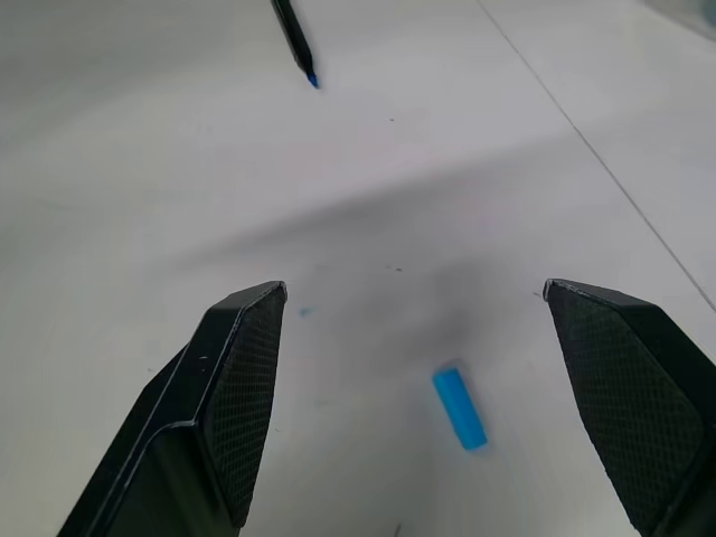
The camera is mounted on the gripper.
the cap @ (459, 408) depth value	6.5 inches
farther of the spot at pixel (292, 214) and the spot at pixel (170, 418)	the spot at pixel (292, 214)
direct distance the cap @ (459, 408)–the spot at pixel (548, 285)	3.2 inches
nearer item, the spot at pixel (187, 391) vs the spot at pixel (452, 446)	the spot at pixel (187, 391)
